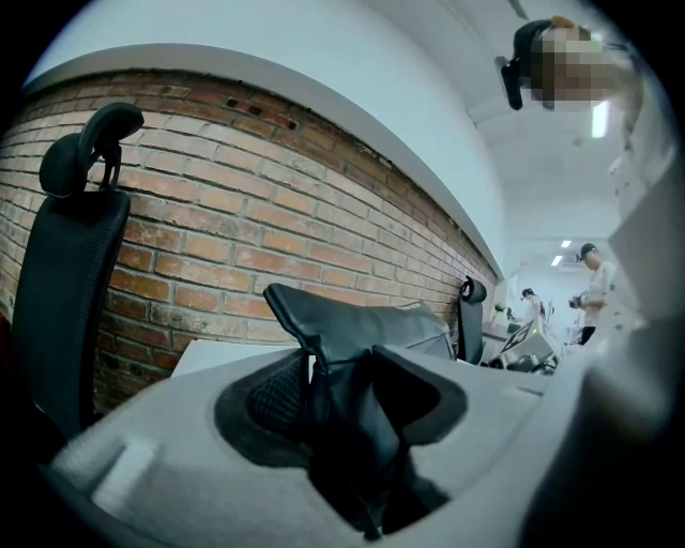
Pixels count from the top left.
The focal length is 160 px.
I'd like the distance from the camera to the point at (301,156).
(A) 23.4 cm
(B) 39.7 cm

(B)

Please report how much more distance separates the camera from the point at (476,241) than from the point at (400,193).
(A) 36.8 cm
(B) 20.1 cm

(A)

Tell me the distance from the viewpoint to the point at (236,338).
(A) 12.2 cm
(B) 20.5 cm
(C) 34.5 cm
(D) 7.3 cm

(C)

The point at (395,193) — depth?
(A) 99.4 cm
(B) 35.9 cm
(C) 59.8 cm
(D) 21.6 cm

(C)

